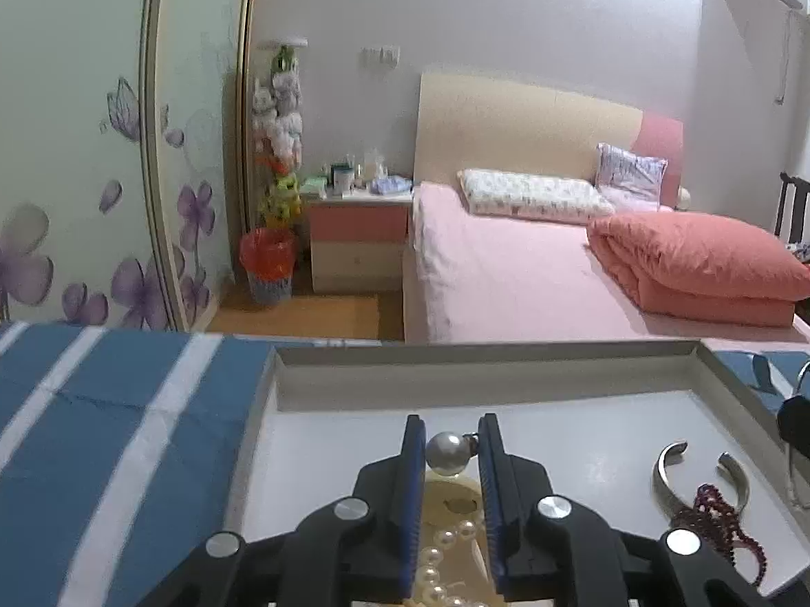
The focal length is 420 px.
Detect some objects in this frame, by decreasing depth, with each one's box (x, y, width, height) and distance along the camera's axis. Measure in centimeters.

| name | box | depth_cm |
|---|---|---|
| white patterned pillow | [595, 143, 73, 63] | 190.4 |
| pink white nightstand | [305, 191, 107, 102] | 178.5 |
| red trash bin | [239, 228, 58, 78] | 166.2 |
| white patterned pillow | [458, 169, 156, 55] | 166.2 |

